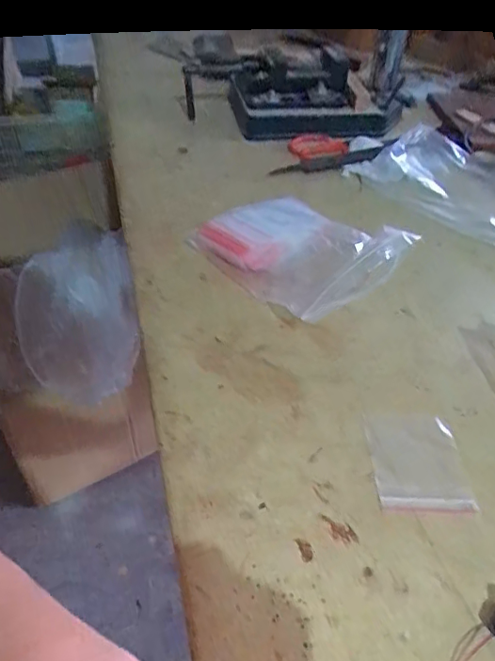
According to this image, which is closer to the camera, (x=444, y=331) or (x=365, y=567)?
(x=365, y=567)

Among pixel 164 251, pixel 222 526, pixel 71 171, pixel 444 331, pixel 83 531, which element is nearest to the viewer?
pixel 222 526

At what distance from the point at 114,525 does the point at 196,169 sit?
700 mm

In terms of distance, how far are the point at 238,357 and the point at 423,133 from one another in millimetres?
482

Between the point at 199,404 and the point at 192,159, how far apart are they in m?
0.485

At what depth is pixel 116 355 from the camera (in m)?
0.811

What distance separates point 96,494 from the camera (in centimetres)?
113.9

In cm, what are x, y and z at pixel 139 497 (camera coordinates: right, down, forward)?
(-24.1, 37.3, 118.2)

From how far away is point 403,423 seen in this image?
15.39 inches

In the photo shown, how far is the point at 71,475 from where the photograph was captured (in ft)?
3.656

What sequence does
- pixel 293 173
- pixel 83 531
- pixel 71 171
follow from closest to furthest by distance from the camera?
1. pixel 293 173
2. pixel 83 531
3. pixel 71 171

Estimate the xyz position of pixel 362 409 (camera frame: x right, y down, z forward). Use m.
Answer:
(0.088, 0.060, 0.404)

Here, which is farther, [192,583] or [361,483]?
[361,483]

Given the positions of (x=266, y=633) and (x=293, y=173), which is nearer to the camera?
(x=266, y=633)

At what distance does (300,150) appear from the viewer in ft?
2.554

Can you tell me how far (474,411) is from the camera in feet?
1.331

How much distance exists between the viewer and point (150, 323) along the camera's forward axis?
0.459 metres

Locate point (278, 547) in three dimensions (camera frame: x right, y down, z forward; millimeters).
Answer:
(18, 129, 316)

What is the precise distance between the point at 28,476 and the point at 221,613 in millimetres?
930

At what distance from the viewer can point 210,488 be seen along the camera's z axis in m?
0.338

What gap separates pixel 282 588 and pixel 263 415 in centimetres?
12.6

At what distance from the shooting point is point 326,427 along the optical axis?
388mm

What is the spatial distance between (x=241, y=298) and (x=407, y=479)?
0.690 feet
